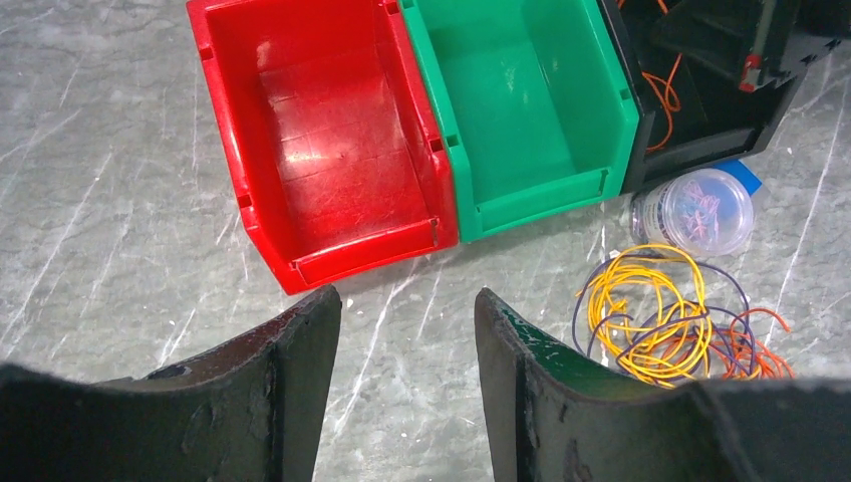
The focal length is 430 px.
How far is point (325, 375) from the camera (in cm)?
12.7
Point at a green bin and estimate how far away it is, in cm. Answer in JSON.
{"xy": [533, 102], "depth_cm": 34.0}
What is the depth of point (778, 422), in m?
0.032
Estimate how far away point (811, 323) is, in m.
0.341
